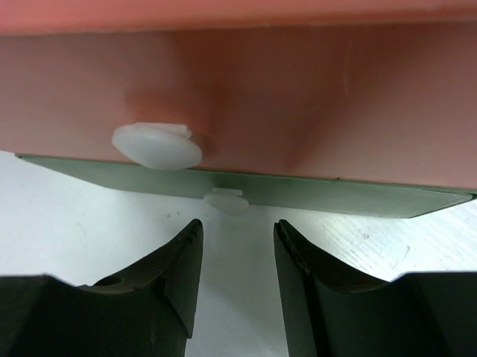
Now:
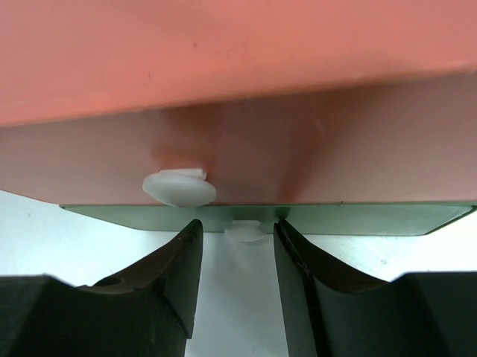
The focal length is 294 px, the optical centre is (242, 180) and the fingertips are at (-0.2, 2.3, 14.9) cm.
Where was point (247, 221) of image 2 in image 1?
[229, 190]
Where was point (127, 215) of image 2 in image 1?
[95, 172]
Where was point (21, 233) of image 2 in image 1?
out of view
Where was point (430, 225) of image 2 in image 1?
[419, 210]
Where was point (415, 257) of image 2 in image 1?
[395, 241]
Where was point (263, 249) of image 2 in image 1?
[244, 221]
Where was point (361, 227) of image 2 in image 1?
[349, 206]
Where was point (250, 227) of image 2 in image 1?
[232, 196]
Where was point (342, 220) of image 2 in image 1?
[332, 197]
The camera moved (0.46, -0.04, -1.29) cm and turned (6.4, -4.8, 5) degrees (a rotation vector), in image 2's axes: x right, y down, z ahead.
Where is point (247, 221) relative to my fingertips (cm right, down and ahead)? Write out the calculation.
In image 1: (229, 190)
Lens distortion: small
Without the rotation = (229, 190) rotated by (-6.4, 4.8, -5) degrees = (256, 223)
Disparity in x = 256 - 247 = 9 px, too small to triangulate
Depth: about 15.0 cm
Right of the camera = (x - centre x) * depth / focal length = (247 - 242) * 15.0 / 294 = 0.3 cm
Down from the camera = (y - centre y) * depth / focal length = (221 - 180) * 15.0 / 294 = 2.1 cm
Offset = (right, down, depth) - fingertips = (0.3, 2.1, 15.0) - (-0.2, 2.3, 14.9) = (0.5, -0.2, 0.1) cm
Between the fingers? yes
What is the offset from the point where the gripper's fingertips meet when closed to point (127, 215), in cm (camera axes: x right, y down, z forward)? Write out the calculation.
In image 1: (95, 172)
Lens distortion: small
Without the rotation = (95, 172) rotated by (-6.4, 4.8, -5) degrees = (125, 216)
Disparity in x = 125 - 127 = -2 px, too small to triangulate
Depth: about 15.7 cm
Right of the camera = (x - centre x) * depth / focal length = (127 - 242) * 15.7 / 294 = -6.1 cm
Down from the camera = (y - centre y) * depth / focal length = (215 - 180) * 15.7 / 294 = 1.9 cm
Offset = (right, down, depth) - fingertips = (-6.1, 1.9, 15.7) - (-0.2, 2.3, 14.9) = (-5.9, -0.4, 0.8) cm
Between the fingers? no
